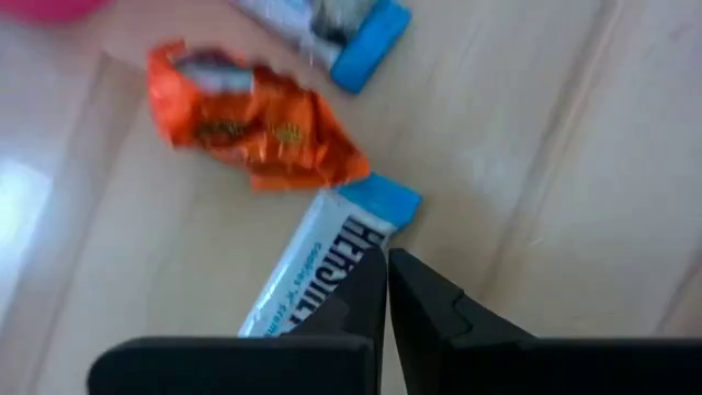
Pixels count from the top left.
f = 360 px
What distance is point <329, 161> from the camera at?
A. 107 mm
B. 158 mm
A. 107 mm
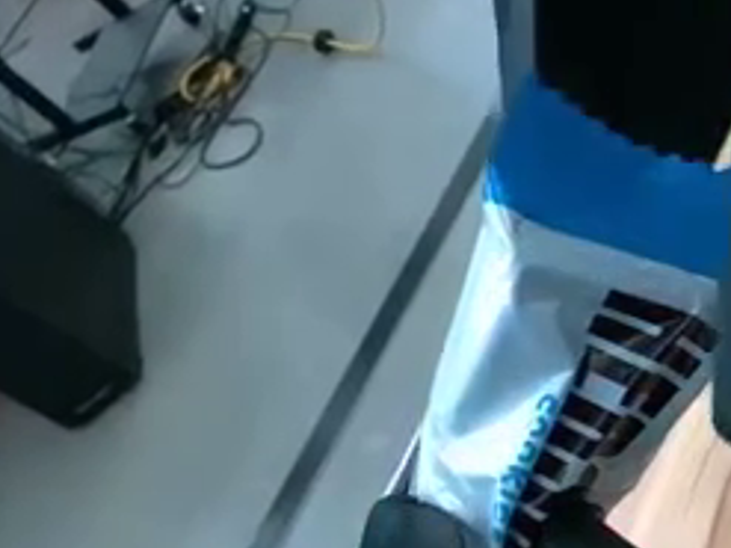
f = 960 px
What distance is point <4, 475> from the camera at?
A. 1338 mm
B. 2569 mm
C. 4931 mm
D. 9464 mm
B. 2569 mm
